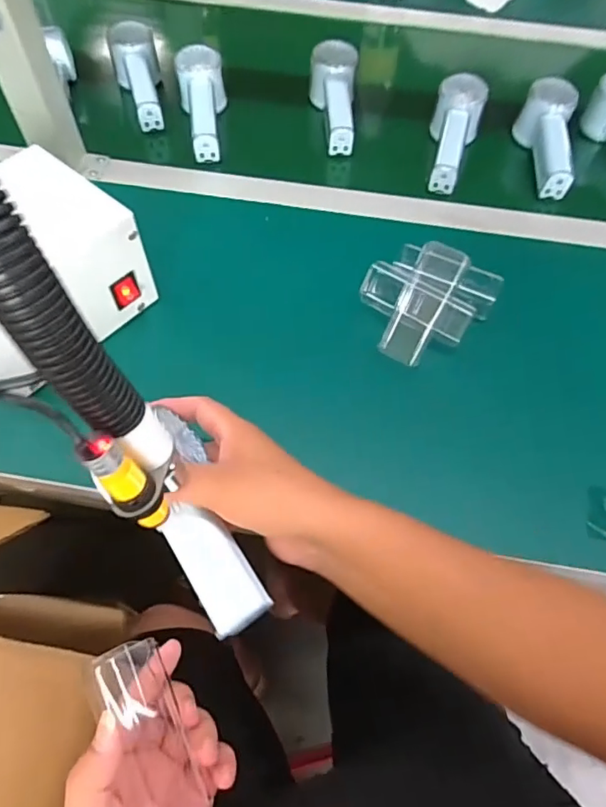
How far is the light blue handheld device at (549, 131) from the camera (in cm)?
59.9
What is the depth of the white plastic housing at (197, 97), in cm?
61.8
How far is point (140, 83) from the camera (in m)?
0.612
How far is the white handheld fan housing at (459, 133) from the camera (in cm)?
59.5
